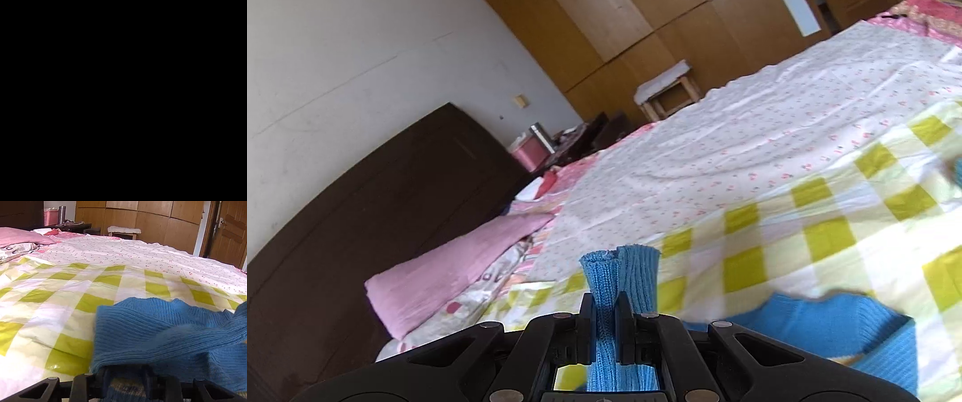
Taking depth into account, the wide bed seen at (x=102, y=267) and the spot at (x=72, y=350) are thirty-four centimetres apart.
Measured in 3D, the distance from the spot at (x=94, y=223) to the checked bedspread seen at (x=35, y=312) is two hundred nineteen centimetres.
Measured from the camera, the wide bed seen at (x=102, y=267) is forty-eight centimetres away.
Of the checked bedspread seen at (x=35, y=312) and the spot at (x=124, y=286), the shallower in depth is the checked bedspread seen at (x=35, y=312).
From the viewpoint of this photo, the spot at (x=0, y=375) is fourteen centimetres away.
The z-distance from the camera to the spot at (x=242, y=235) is two hundred seventeen centimetres.
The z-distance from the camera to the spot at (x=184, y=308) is twenty-eight centimetres.
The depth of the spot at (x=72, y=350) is eighteen centimetres.
